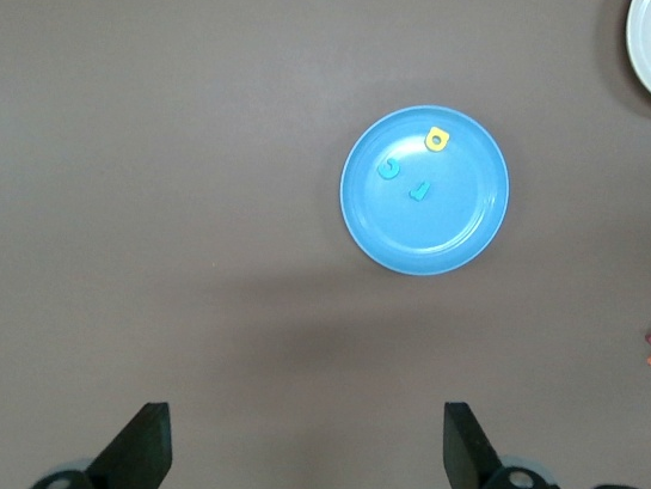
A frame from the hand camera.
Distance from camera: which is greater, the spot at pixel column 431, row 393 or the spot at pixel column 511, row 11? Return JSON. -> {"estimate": "spot at pixel column 431, row 393"}
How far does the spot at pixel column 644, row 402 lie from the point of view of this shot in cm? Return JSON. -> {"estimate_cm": 59.7}
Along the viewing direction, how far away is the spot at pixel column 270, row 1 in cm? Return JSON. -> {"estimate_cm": 52.8}
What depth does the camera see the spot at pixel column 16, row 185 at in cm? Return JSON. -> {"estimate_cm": 57.2}
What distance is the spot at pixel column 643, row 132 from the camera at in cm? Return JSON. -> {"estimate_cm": 54.1}
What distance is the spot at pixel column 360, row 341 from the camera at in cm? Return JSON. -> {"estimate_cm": 59.3}
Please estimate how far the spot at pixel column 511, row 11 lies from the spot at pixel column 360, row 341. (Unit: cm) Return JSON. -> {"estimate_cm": 43.5}
